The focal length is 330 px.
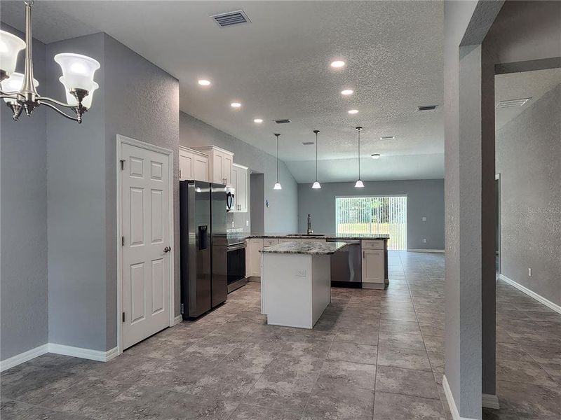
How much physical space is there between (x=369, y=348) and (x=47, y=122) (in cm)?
370

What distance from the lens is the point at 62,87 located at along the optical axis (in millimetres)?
3025

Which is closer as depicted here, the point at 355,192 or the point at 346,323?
the point at 346,323

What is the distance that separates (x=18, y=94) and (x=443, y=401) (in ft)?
10.2

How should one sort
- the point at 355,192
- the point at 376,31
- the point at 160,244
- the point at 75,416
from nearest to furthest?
1. the point at 75,416
2. the point at 376,31
3. the point at 160,244
4. the point at 355,192

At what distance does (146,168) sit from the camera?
340cm

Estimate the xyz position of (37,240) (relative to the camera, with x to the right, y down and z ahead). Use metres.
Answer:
(-2.21, 0.28, 2.99)

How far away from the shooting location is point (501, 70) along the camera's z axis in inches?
88.3

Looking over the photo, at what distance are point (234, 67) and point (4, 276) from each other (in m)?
2.89

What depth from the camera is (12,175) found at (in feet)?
9.07

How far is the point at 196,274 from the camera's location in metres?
3.97

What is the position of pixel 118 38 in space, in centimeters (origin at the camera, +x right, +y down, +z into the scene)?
(-147, -156, 299)

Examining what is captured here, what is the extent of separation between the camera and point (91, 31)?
2.89m

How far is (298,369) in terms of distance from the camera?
2680 millimetres

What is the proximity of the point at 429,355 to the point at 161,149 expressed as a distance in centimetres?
335

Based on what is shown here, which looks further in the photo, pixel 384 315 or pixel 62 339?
pixel 384 315

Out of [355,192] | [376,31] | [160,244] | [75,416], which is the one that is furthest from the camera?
[355,192]

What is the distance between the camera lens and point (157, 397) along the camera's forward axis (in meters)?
2.29

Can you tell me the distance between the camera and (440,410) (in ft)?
6.91

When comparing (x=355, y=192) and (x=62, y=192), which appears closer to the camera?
(x=62, y=192)

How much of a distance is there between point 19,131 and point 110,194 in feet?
2.96

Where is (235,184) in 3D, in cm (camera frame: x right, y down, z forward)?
(-89, -51, 657)

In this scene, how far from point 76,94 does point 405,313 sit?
4.10 metres
